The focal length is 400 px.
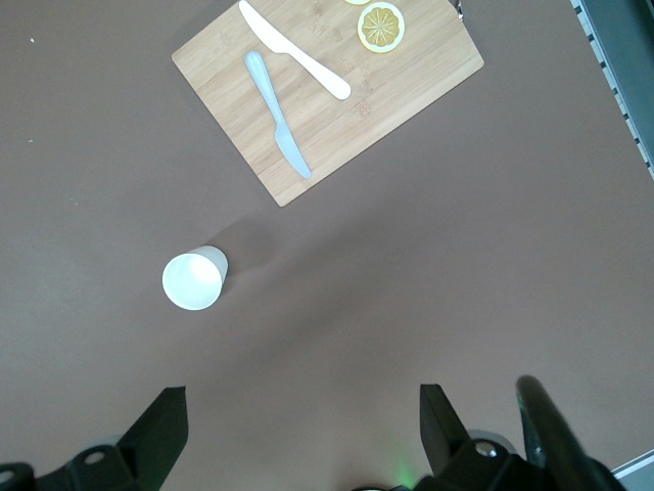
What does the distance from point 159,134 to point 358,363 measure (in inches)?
17.59

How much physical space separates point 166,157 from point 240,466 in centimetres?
52.5

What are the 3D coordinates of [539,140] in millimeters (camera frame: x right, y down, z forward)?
(291, -148, 545)

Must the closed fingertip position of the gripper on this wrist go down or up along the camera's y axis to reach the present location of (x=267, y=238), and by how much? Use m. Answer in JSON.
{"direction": "up", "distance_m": 0.072}

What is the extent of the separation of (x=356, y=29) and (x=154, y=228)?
386mm

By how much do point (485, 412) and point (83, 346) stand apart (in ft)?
2.163

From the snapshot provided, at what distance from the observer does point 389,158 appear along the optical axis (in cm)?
54.8

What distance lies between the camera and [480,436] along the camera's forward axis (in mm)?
666

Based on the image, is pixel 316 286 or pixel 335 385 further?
pixel 335 385

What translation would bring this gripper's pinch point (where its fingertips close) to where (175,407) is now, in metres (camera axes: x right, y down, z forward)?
(-0.043, -0.003, -0.026)

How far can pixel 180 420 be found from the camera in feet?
0.471

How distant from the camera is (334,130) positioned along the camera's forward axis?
1.728 feet

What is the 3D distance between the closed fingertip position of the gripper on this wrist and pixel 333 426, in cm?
54.9

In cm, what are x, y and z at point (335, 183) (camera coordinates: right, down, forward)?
(0.9, -8.9, 55.6)

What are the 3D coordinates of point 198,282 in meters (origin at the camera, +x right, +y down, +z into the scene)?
(-0.170, 0.047, 0.515)

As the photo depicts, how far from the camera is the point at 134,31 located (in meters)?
0.504

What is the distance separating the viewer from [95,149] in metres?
0.541

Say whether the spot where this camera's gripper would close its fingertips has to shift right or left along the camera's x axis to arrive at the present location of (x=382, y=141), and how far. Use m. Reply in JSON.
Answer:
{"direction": "right", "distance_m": 0.084}

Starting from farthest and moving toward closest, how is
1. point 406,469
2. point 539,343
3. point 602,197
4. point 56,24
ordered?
point 406,469
point 539,343
point 602,197
point 56,24

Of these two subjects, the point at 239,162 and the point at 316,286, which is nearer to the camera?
the point at 239,162

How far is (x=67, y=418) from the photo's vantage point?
0.648 meters

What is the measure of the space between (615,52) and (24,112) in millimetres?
793

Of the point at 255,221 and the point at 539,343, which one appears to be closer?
the point at 255,221

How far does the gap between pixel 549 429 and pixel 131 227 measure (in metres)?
0.580

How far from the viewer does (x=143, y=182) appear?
0.553m

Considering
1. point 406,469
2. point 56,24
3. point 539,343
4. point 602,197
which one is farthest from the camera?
point 406,469

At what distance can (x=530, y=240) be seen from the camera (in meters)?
0.580
